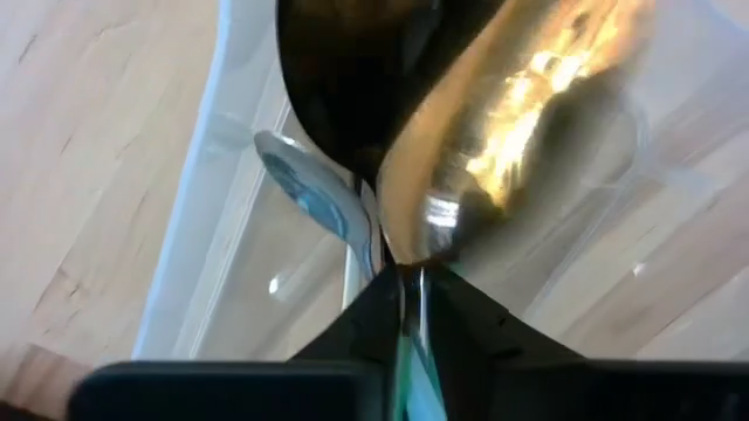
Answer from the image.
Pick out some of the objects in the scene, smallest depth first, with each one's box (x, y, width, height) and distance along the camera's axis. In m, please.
1. small silver spoon: [254, 131, 125, 175], 0.119 m
2. clear plastic container: [133, 0, 616, 360], 0.151 m

